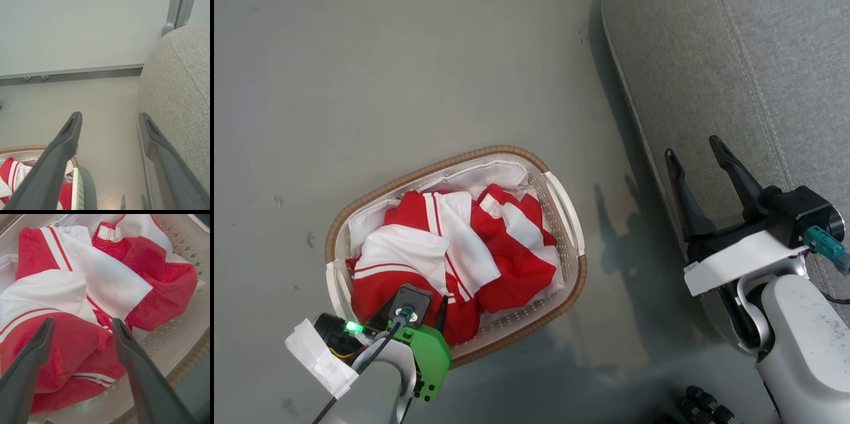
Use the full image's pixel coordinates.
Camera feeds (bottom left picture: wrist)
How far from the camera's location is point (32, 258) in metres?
0.151

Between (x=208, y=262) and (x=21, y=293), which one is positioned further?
(x=208, y=262)

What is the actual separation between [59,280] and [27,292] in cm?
3.8

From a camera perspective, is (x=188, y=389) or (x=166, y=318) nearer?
(x=166, y=318)

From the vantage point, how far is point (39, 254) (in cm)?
15.2

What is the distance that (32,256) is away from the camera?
15.1 centimetres

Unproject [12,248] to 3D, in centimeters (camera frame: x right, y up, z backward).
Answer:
(-10.8, 8.4, -14.8)

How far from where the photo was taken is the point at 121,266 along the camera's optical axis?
17.4cm

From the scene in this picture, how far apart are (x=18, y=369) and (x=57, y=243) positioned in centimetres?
14.8

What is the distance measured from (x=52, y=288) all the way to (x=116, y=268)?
0.078 m

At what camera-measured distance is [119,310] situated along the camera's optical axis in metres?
0.198

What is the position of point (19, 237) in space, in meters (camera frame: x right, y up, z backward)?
(-0.094, 0.091, -0.141)

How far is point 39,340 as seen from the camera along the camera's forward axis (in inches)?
3.16

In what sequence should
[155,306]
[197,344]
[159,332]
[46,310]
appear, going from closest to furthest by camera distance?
[46,310], [197,344], [155,306], [159,332]

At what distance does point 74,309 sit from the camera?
17.4 cm

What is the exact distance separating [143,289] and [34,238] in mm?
140

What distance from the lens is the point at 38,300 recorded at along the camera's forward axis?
0.148 metres
